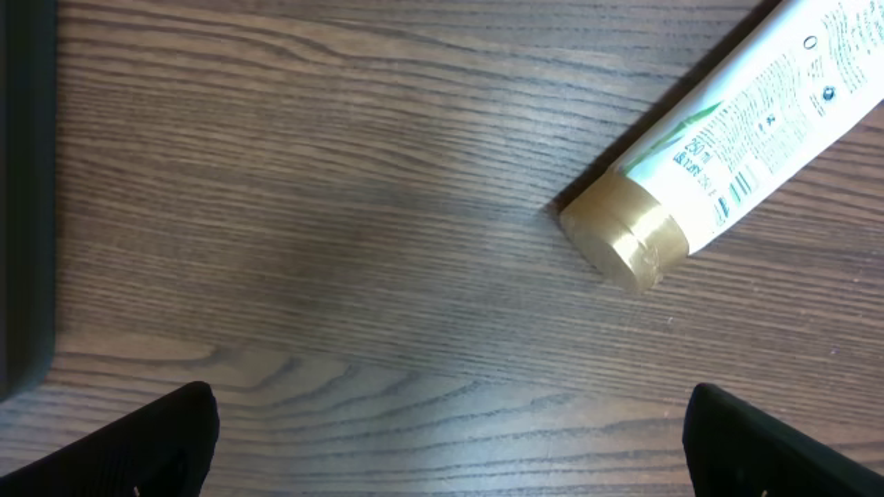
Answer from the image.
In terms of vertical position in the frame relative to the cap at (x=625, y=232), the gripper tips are further down.
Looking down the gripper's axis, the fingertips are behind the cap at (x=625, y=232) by 85mm.
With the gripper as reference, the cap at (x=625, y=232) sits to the right.
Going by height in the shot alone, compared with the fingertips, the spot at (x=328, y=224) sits higher.
